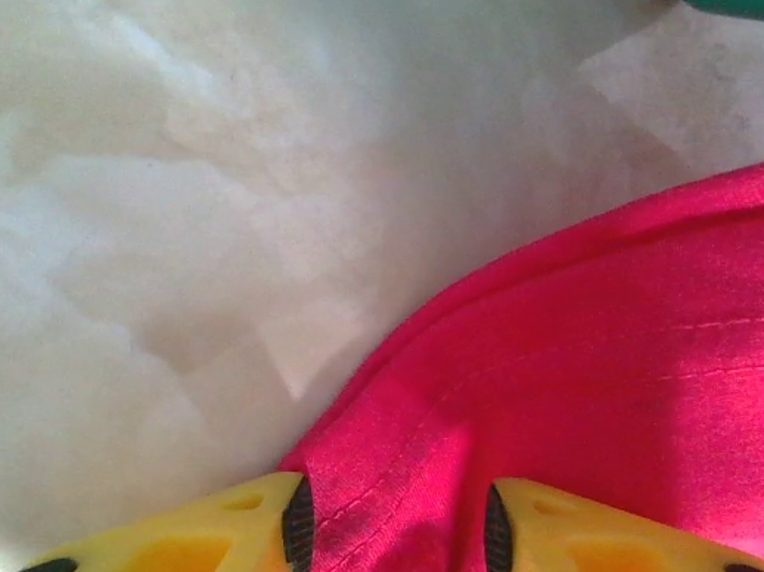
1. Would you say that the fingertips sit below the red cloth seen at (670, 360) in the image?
Yes.
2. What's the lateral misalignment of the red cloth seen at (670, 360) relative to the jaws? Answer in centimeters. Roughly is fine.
Looks like 5 cm right.
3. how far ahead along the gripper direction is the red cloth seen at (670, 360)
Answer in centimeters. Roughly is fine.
It's 2 cm.
